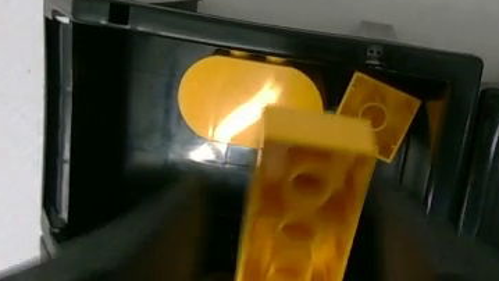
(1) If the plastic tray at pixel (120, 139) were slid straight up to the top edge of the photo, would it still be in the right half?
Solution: No.
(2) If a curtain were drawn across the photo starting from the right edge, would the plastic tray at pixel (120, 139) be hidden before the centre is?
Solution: No.
